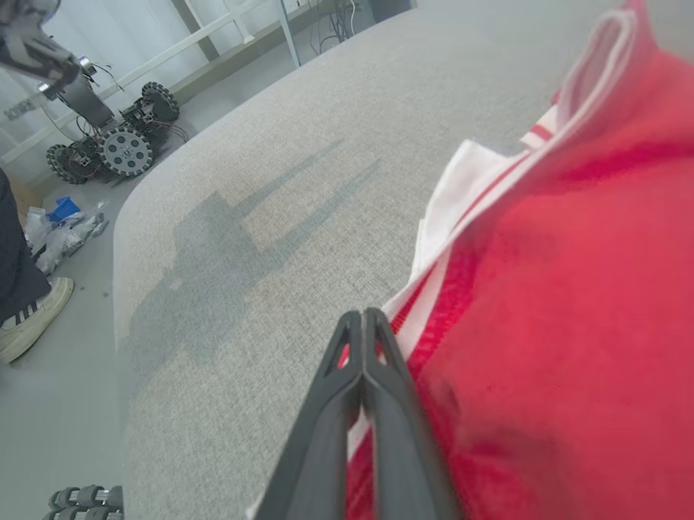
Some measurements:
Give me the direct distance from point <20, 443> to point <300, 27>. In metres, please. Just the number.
2.17
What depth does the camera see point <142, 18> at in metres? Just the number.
1.88
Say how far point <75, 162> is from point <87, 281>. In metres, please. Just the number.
0.72
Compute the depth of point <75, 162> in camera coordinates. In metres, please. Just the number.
1.56
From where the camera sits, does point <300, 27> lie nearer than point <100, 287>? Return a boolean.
False
